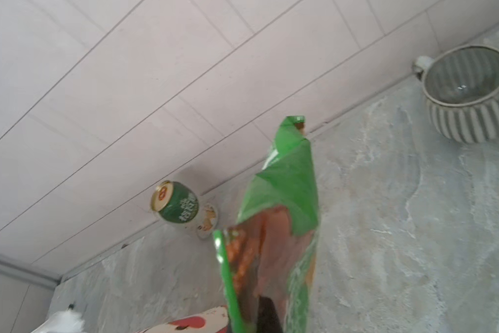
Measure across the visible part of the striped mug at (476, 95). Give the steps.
Real size ≈ 10.5 cm
Opposite edges: (460, 47), (491, 139)
Size in the image = √((491 - 460)² + (139 - 47)²) = 97 px
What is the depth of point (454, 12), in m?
0.469
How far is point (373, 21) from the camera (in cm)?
47.2
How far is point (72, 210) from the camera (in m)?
0.719
